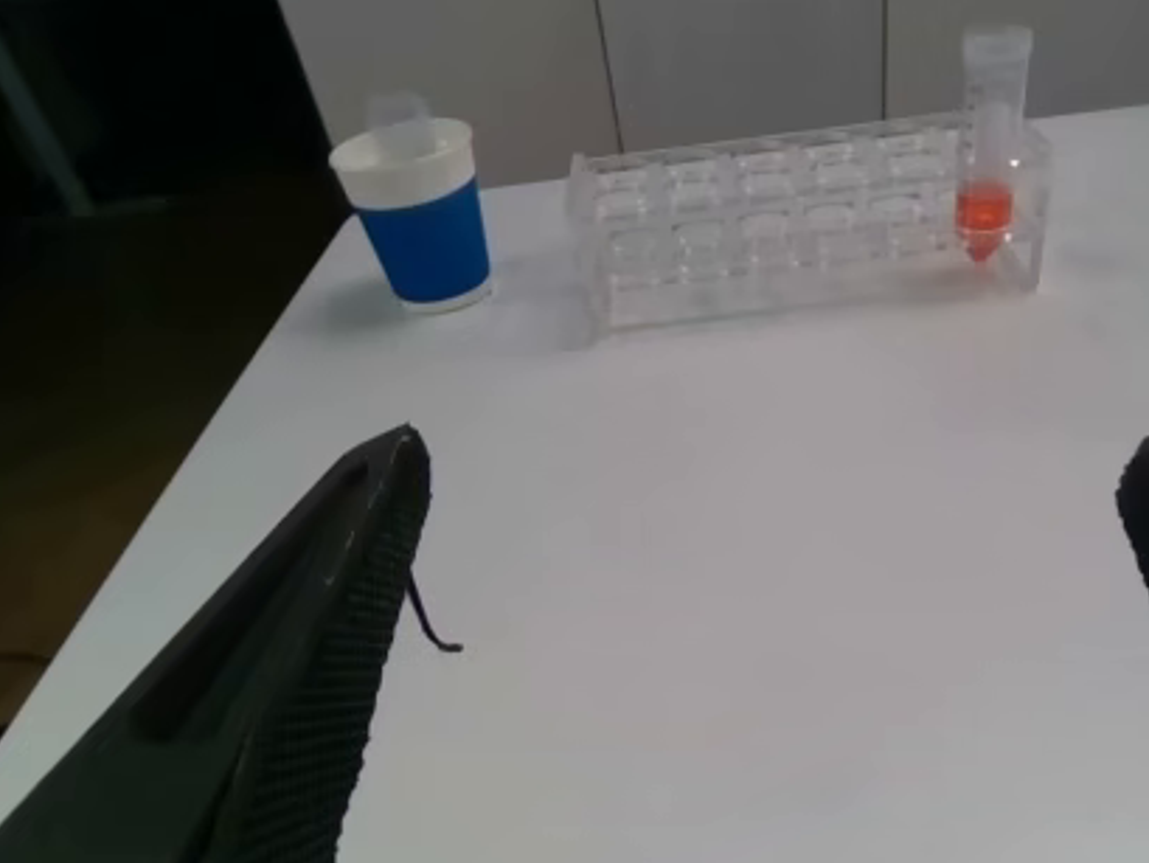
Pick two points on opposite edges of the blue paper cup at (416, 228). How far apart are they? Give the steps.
Actual size ≈ 8.6 cm
Edges: (404, 162), (433, 311)
Size in the image = √((433 − 404)² + (311 − 162)²) = 152 px
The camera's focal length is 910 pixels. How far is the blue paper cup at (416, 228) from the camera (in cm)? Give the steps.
Distance from the camera = focal length × actual size ÷ size in the image = 910 × 8.6 ÷ 152 = 51.5 cm
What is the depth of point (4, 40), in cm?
298.7
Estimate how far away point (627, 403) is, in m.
0.437
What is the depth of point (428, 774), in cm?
29.4
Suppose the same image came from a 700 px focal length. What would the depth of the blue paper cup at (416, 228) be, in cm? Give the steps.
Distance from the camera = focal length × actual size ÷ size in the image = 700 × 8.6 ÷ 152 = 39.6 cm
